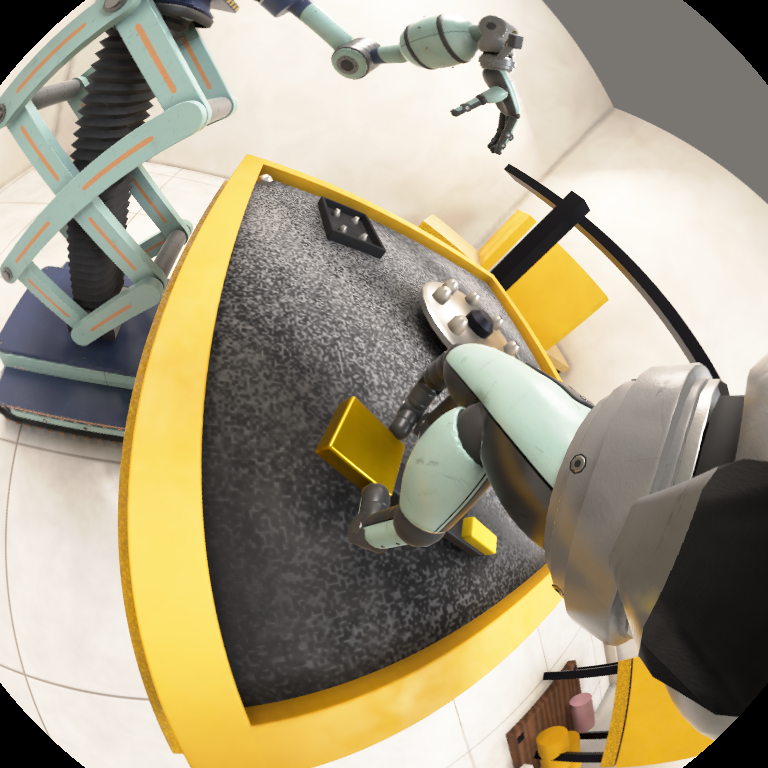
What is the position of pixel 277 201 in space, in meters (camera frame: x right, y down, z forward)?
(-0.170, -0.291, 0.384)

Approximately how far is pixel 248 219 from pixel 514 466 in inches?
15.76

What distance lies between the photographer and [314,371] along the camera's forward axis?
9.48 inches

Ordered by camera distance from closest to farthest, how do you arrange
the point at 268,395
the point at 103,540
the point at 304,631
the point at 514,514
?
the point at 514,514, the point at 304,631, the point at 268,395, the point at 103,540

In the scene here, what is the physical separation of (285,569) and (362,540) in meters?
0.06

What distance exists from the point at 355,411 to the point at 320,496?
0.221 ft

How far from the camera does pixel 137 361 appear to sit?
1.625 ft

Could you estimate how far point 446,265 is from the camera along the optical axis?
65.5cm

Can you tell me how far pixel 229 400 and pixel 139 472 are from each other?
8.5 cm

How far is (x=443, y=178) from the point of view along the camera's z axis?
6.354 feet

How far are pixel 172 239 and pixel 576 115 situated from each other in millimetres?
3088

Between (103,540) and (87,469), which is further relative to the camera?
(87,469)

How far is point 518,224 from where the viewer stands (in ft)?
5.03

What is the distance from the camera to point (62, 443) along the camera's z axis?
1.337ft

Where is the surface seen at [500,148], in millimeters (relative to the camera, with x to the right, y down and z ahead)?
(219, -443, 396)

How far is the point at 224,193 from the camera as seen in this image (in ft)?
0.90

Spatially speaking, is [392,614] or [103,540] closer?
[392,614]

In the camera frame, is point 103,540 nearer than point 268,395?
No

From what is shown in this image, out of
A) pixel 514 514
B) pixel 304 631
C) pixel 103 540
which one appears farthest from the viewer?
pixel 103 540

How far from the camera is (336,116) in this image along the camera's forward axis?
136.4cm

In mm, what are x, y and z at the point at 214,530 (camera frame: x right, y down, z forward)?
(-95, 82, 131)

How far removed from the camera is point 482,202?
7.155 ft

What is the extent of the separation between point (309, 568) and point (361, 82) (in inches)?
90.73
